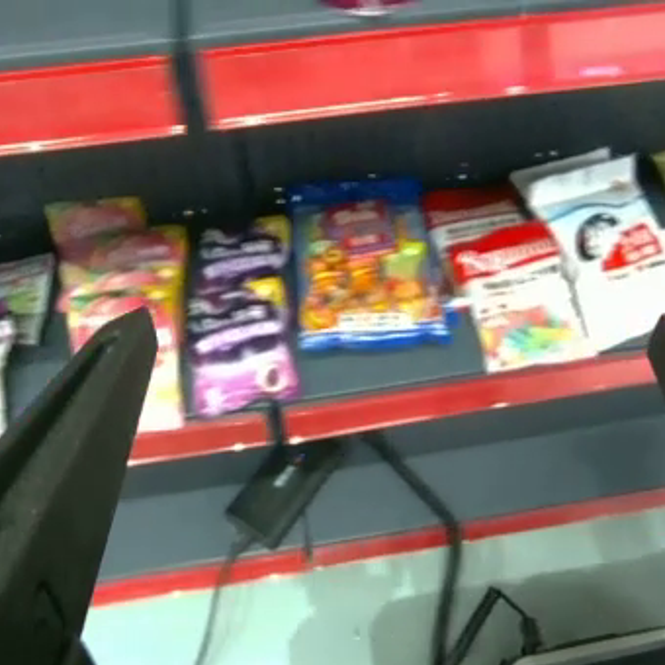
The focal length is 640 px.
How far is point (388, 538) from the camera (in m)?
1.04
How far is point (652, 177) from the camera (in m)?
0.86
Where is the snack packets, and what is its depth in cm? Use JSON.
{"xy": [360, 265], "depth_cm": 74.2}
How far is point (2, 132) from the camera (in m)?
0.34
